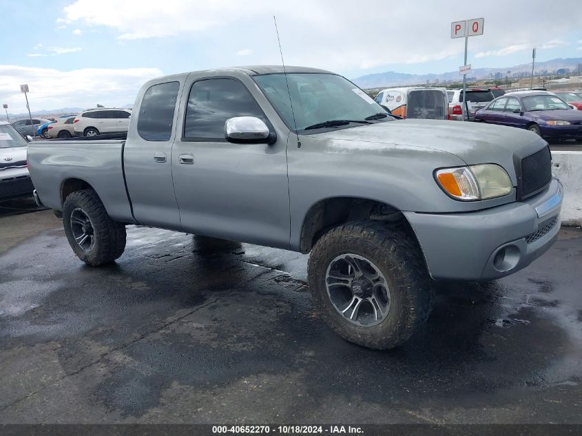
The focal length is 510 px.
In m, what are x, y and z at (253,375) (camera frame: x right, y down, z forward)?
(-0.24, 1.00, 3.23)

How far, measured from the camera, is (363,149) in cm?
331

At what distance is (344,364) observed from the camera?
3.32m

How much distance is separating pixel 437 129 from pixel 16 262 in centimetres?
511

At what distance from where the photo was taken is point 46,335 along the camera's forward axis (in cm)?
400

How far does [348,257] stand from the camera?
3.41 m

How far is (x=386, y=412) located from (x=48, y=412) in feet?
6.34

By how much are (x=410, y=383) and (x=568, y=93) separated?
20679mm

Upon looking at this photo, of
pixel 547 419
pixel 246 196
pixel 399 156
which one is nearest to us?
pixel 547 419

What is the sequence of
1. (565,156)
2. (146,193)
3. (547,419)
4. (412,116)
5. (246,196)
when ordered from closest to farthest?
(547,419), (246,196), (146,193), (565,156), (412,116)

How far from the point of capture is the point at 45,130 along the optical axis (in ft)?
108

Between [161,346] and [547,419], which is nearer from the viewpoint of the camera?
[547,419]

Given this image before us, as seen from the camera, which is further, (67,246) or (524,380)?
(67,246)

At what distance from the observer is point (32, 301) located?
187 inches

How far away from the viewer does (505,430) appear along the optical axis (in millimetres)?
2592

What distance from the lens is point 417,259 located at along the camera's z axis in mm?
3230

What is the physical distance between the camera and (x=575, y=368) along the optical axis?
10.3 feet

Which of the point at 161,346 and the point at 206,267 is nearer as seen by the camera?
the point at 161,346

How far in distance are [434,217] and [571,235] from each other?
3.80 metres

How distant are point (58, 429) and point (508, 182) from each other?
2.97 meters

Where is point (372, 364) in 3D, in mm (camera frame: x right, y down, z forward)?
(525, 947, 3303)

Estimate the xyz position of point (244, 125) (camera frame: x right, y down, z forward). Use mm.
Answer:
(-324, -647, 3588)

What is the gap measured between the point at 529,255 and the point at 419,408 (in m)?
1.16
